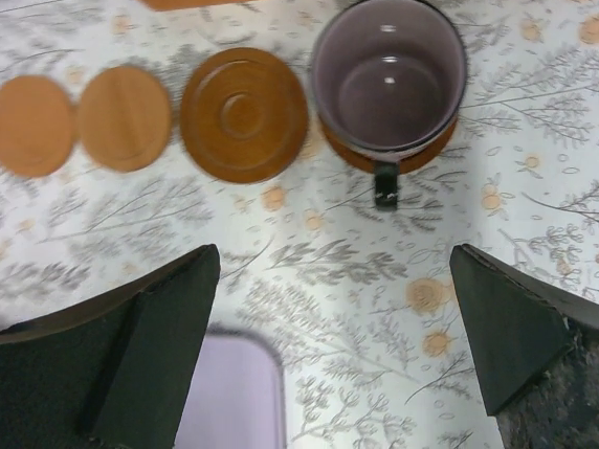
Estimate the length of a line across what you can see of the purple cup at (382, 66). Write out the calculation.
Physical size ≈ 9.0 cm
Opposite edges: (345, 8), (432, 141)
Size in the image = sqrt((432 - 345)^2 + (141 - 8)^2) = 159 px
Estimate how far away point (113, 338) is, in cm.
8.0
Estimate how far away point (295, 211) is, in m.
0.333
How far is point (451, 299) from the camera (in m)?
0.318
